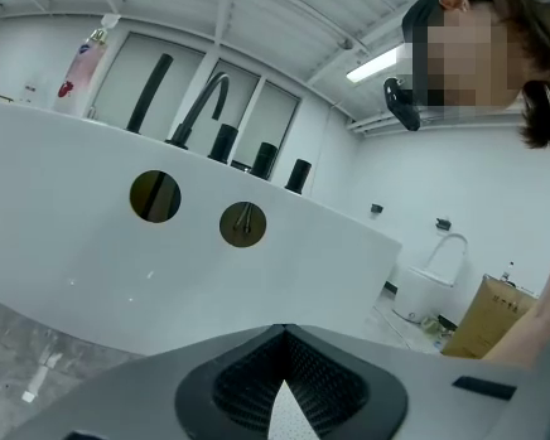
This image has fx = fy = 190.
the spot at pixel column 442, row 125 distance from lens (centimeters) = 214.4
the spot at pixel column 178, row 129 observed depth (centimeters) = 39.8
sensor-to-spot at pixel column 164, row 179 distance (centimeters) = 37.7
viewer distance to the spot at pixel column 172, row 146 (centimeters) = 36.8
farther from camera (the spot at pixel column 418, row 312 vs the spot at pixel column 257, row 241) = spot at pixel column 418, row 312
